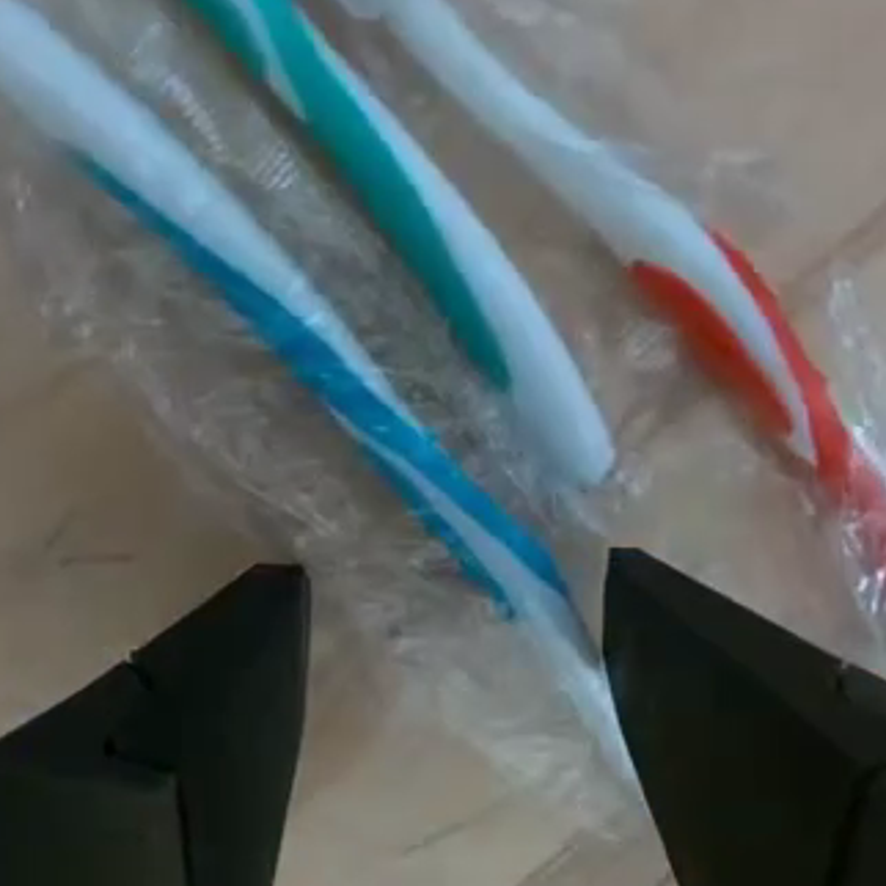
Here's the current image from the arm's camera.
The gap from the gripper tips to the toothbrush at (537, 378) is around 1.1 inches.
